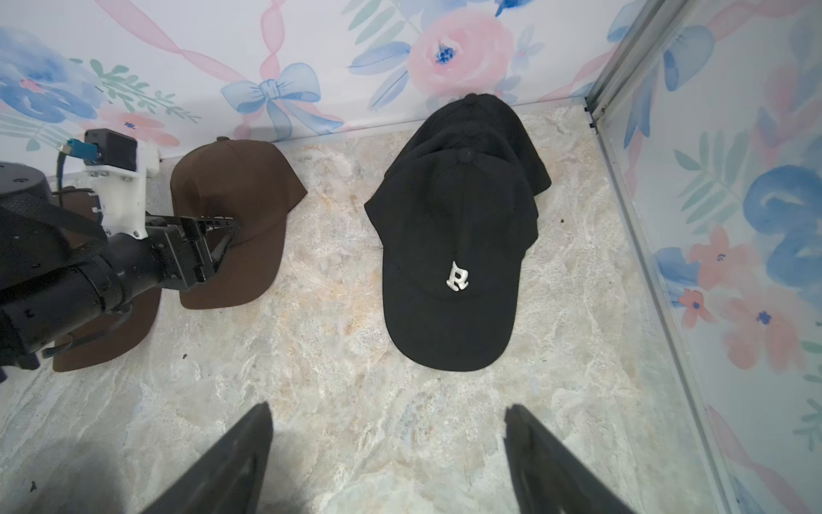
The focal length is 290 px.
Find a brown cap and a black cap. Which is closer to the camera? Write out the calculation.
Brown cap: pixel (235, 179), depth ~ 37.5 cm
Black cap: pixel (452, 207), depth ~ 29.4 cm
Comparison: 29.4 < 37.5
Answer: black cap
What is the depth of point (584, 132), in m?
0.438
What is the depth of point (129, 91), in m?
0.407
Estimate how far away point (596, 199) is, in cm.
40.8
